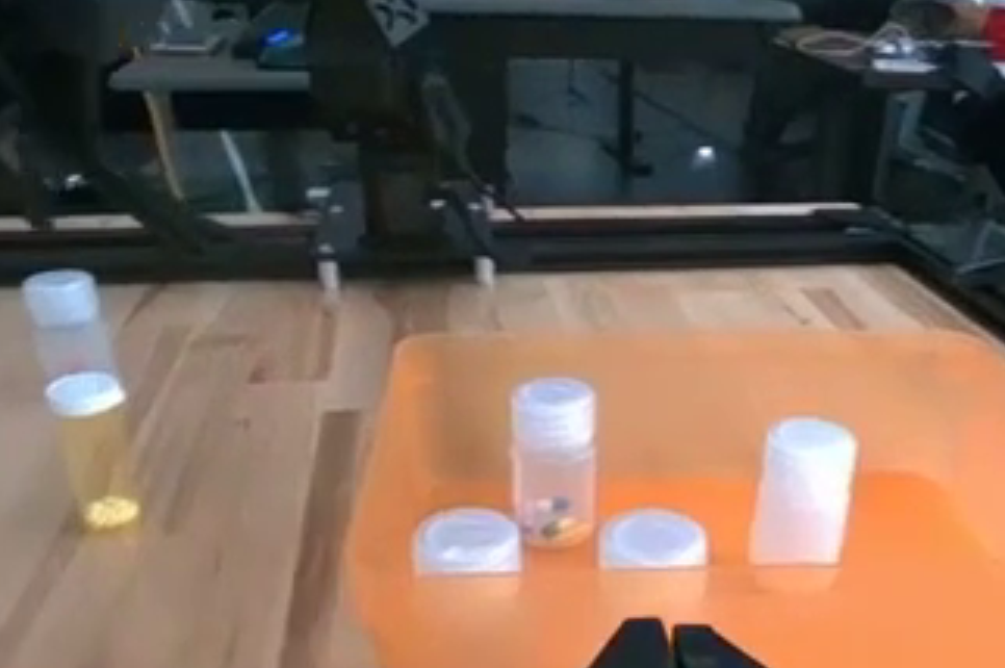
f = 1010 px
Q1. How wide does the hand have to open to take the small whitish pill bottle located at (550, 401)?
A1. ~0.031 m

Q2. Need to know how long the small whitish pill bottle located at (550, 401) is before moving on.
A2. ~0.068 m

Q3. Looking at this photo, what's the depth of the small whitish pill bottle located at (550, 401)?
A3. ~0.375 m

